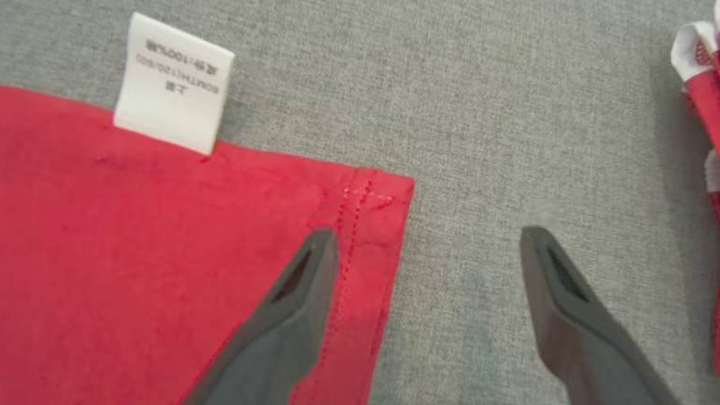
**How far is the white label at <174, 84> from me, looking through this camera in centimeters?**
12.7

**How far is the surface at <589, 257> from me, looking through this camera in centimeters?**
15.4

**How far is the surface at <48, 163> from me, looking through this camera in centimeters?**
13.1

**How far is the surface at <297, 75> from me, looking through this camera in centimeters?**
15.4

**How far is the surface at <47, 181> from me, looking through this camera in centimeters?**
13.2

**How far is the surface at <525, 196> from me, looking through this camera in centimeters?**
15.6

